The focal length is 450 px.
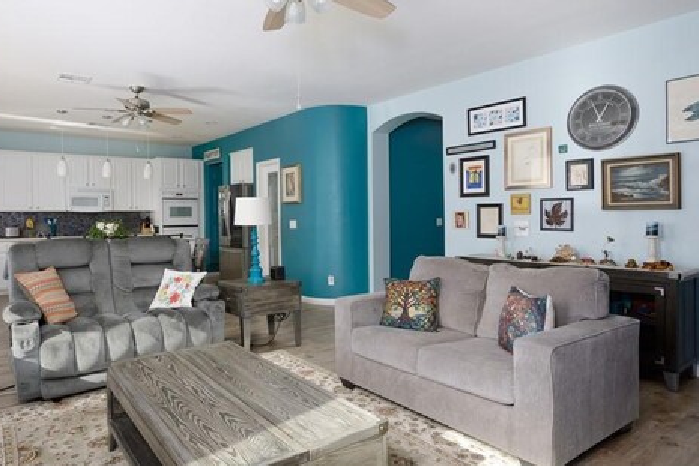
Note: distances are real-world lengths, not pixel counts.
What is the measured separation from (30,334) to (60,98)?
371 cm

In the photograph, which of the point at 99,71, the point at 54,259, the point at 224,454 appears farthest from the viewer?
the point at 99,71

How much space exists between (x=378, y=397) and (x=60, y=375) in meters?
2.07

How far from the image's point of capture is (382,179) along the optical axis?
20.1 feet

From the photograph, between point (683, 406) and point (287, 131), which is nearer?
point (683, 406)

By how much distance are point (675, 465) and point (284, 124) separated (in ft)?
18.6

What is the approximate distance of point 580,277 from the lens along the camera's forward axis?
262cm

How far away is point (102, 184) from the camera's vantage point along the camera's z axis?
7.75 m

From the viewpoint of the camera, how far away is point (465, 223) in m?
4.99

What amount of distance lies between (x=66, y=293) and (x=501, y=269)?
310 cm

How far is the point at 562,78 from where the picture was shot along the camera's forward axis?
416 centimetres

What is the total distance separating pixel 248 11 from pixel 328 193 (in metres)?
3.06

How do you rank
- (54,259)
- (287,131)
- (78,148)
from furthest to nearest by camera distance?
(78,148)
(287,131)
(54,259)

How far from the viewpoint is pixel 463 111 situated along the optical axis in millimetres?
4965

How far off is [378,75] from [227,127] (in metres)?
3.43

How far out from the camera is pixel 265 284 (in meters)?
4.00

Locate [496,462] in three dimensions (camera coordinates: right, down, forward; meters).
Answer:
(0.70, 1.10, 2.26)

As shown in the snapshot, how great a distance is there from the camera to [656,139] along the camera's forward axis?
366 centimetres

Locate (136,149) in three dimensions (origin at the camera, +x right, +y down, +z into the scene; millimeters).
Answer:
(-4159, -1620, 8407)

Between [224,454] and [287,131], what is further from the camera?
[287,131]

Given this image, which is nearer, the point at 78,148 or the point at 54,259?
the point at 54,259

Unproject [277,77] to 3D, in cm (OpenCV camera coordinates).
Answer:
(-77, -164, 465)

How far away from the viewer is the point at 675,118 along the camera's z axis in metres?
3.55
